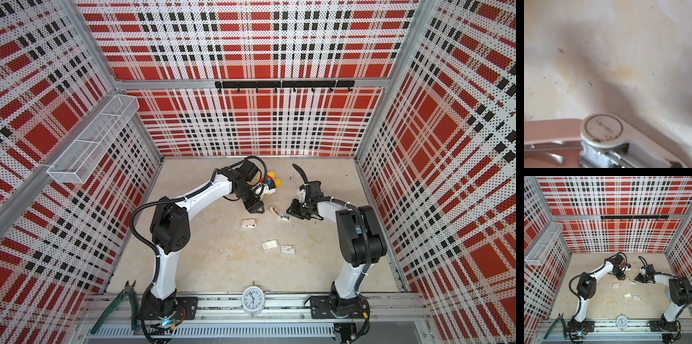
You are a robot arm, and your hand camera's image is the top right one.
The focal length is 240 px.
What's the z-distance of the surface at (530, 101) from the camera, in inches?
8.5 inches.
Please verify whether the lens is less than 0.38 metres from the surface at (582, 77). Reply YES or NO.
YES.
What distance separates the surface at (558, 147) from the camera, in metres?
0.136 metres.
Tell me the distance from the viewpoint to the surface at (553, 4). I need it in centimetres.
16.3 centimetres.
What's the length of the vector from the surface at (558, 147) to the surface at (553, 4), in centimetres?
8.7 centimetres.
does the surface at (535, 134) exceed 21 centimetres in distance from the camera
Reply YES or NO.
NO.
